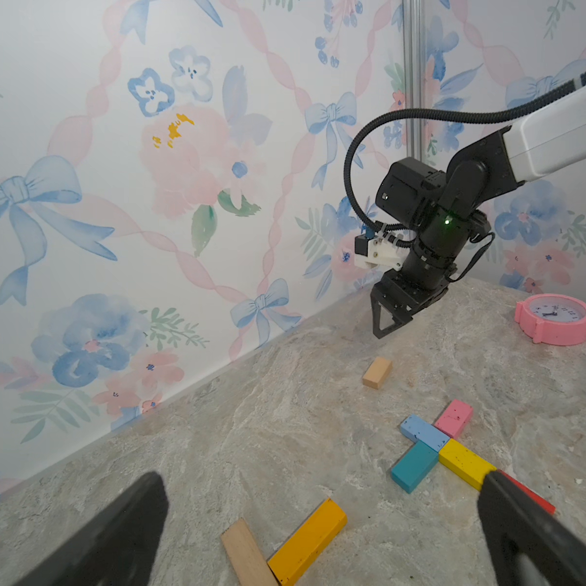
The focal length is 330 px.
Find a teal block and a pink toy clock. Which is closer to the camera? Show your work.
Teal block: at (420, 458), depth ≈ 41.2 cm
Pink toy clock: at (557, 320), depth ≈ 58.4 cm
Compare the depths: 41.2 < 58.4
Answer: teal block
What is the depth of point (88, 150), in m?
0.475
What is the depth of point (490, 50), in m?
0.655
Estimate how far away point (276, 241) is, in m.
0.702
